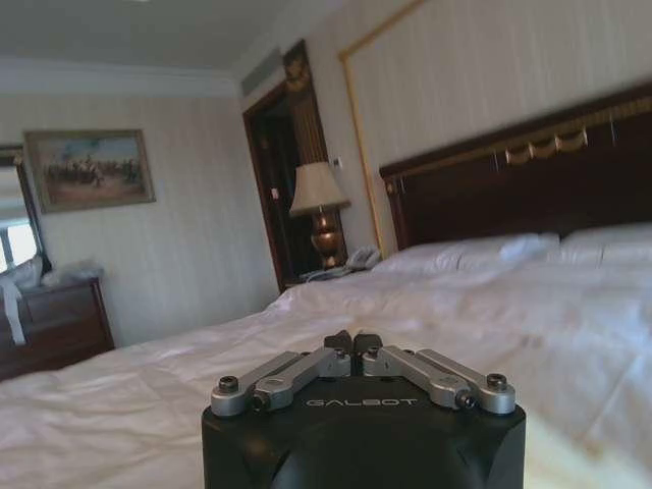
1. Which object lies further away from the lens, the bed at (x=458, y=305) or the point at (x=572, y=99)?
The point at (x=572, y=99) is farther.
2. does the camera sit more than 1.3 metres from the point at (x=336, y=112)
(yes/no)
yes
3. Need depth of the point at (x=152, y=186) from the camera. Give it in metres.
About 3.372 metres.
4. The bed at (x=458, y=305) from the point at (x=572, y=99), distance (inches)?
Around 46.1 inches, point to point.
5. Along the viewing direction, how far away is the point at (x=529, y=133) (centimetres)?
Depth: 174.8 centimetres.
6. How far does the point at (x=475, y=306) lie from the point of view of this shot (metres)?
About 0.985 metres from the camera.
